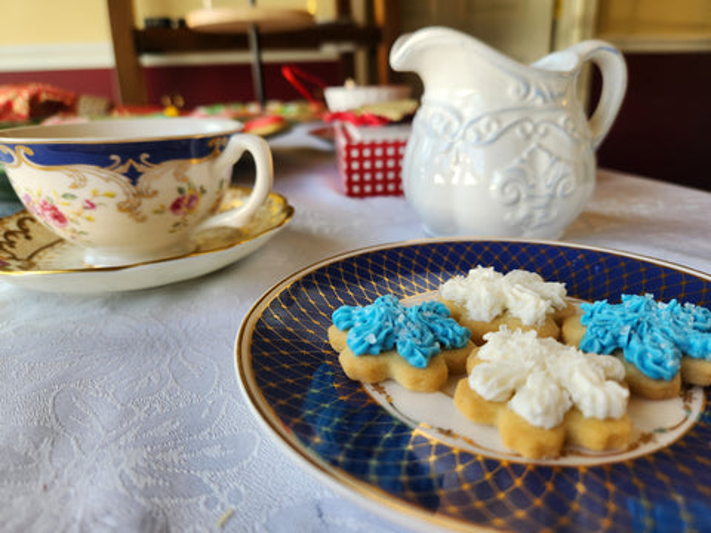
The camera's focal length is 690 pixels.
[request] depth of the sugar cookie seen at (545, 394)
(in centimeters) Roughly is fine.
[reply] Estimated at 23 centimeters.
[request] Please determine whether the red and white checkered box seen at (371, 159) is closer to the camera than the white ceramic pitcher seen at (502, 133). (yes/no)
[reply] no
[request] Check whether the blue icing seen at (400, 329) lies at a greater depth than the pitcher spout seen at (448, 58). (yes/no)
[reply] no
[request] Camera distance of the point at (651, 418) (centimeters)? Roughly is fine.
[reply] Depth: 24 centimeters.
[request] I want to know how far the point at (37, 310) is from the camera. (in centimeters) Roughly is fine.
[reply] Maybe 33 centimeters.
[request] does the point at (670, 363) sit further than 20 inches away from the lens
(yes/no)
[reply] no
